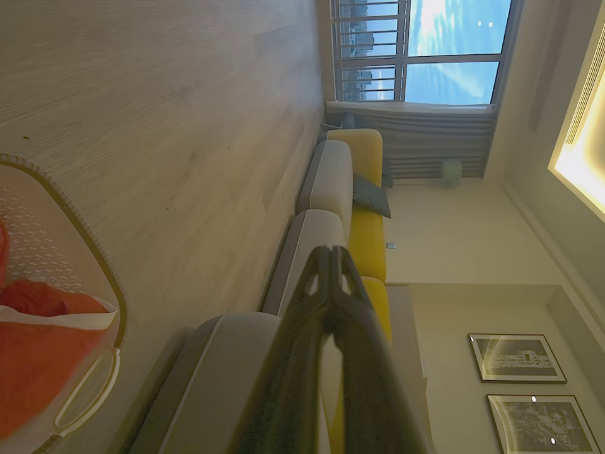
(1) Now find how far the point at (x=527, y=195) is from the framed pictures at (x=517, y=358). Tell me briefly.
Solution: About 1.91 metres, straight-line.
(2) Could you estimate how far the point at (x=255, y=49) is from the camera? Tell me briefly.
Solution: Depth: 1.42 metres.
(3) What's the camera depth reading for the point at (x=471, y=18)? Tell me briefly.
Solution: The depth is 3.23 metres.
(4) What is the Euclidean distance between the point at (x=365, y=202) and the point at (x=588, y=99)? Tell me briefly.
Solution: About 2.23 metres, straight-line.
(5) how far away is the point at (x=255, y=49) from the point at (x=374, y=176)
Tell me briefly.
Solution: Straight line: 2.09 metres.
